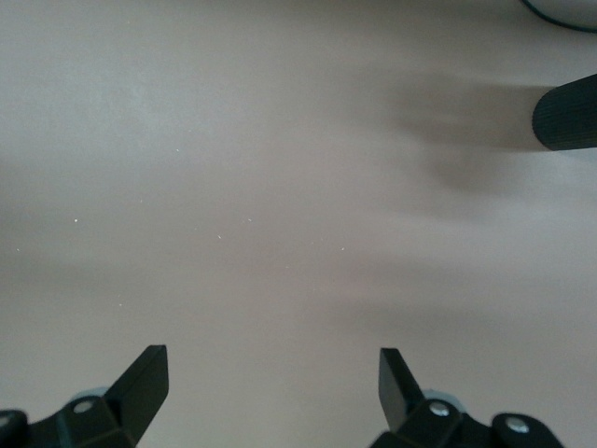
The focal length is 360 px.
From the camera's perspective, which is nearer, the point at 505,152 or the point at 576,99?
the point at 576,99

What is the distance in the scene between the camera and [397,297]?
0.581 metres

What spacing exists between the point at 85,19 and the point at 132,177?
0.231m

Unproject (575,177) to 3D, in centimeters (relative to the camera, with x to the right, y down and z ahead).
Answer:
(43.0, -7.5, 56.1)

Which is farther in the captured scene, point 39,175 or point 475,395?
point 475,395

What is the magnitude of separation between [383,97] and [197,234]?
1.150 ft

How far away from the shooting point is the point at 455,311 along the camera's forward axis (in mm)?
587

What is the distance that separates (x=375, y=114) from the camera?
0.539 meters

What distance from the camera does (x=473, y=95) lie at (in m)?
0.539

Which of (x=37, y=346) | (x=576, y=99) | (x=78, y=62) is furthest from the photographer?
(x=37, y=346)

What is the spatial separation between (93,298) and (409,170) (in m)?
0.535

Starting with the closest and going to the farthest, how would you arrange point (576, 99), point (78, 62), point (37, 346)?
point (576, 99) < point (78, 62) < point (37, 346)

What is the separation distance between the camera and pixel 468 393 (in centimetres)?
60.9

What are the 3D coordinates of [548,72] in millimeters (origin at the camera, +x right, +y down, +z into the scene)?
(373, -230, 537)

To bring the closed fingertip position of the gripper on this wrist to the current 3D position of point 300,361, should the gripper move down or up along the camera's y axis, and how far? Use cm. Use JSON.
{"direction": "down", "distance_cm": 16.4}

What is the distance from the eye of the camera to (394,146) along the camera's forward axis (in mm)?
547

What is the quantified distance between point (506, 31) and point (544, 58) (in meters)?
0.070

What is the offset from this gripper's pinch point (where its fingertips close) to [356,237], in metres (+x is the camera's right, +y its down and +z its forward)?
(0.098, -0.041, 0.402)

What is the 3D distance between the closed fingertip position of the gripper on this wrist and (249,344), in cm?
45.0

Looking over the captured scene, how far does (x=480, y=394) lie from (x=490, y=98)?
48.5 cm

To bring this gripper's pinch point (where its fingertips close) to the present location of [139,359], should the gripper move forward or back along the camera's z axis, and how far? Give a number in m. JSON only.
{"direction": "back", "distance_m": 0.029}

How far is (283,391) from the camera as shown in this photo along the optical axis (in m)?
0.600

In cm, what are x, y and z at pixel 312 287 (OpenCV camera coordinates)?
(1.8, 9.8, 57.5)

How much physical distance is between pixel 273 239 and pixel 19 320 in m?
0.428

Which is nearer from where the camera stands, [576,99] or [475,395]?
[576,99]

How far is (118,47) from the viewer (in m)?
0.516

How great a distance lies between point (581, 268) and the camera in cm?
58.2
